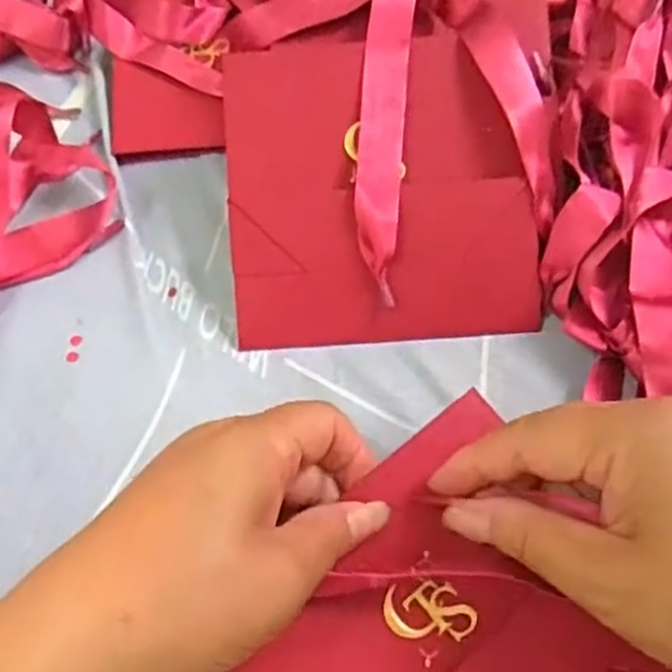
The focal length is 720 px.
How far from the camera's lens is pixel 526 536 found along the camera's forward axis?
0.226 meters

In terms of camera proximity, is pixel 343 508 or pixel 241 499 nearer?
pixel 241 499

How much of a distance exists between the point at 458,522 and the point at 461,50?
21.5 cm

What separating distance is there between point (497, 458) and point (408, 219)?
0.135 m

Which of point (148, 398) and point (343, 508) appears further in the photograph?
point (148, 398)

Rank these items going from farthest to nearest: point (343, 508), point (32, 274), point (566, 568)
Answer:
1. point (32, 274)
2. point (343, 508)
3. point (566, 568)

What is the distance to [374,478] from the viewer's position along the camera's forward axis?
26.8cm

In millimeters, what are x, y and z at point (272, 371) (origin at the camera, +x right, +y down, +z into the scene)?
(-29, 16, 329)

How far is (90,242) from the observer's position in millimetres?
366

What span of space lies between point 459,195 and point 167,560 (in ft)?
0.693

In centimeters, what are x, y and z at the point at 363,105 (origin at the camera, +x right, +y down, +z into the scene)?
(1.3, -10.6, 33.2)

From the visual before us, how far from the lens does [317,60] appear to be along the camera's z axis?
13.17 inches

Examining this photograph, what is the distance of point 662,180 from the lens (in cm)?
31.6

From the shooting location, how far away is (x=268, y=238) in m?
0.331

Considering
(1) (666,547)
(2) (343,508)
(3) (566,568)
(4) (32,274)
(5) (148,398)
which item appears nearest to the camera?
(1) (666,547)

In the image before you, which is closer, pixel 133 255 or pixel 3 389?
pixel 3 389

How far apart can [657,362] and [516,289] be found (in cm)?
6.8

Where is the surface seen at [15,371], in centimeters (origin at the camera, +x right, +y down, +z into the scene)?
(-14.8, 1.7, 33.2)

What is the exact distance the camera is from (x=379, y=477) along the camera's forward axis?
268 millimetres

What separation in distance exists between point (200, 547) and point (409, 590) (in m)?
0.095

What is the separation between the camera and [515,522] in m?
0.231

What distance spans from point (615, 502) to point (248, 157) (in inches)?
8.52

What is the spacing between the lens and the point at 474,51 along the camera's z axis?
0.330m
